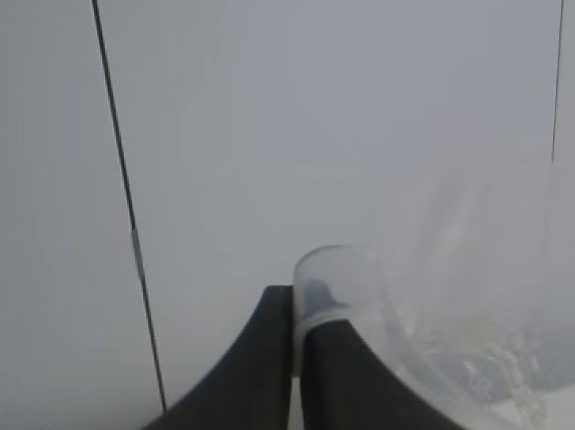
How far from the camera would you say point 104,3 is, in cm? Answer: 37.2 cm
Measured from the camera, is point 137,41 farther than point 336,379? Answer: yes
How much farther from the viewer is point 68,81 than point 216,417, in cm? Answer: 31.3 cm
